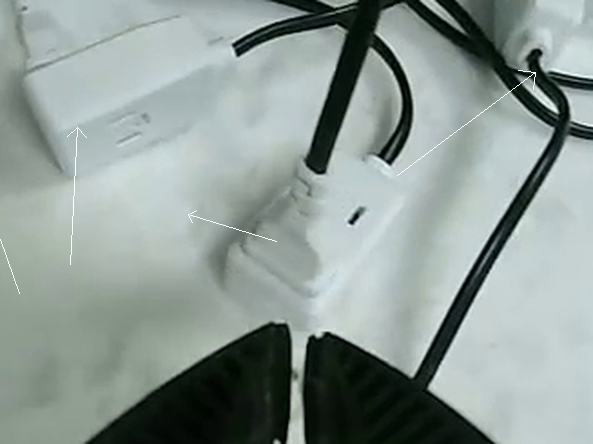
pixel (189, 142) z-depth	25.1 centimeters
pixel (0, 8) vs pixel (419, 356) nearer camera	pixel (419, 356)
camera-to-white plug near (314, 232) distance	20.7 centimeters
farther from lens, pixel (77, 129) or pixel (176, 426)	pixel (77, 129)
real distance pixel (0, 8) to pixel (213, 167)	8.8 centimeters
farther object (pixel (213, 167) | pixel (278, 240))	pixel (213, 167)
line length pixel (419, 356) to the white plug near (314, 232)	4.8 centimeters
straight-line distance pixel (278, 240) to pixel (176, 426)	10.3 centimeters
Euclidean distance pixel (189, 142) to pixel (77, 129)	3.9 centimeters
